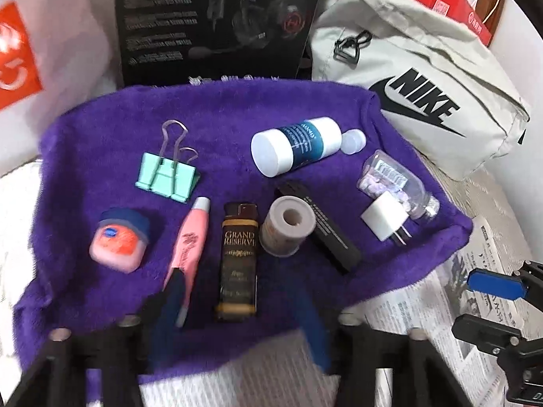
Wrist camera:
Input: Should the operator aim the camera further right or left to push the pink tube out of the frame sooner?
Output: Right.
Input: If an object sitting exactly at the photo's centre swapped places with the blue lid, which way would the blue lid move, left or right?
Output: Right.
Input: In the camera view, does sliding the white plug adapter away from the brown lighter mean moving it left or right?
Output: Right.
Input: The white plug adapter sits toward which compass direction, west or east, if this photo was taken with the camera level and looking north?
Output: East.
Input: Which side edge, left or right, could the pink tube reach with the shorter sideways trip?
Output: Left.
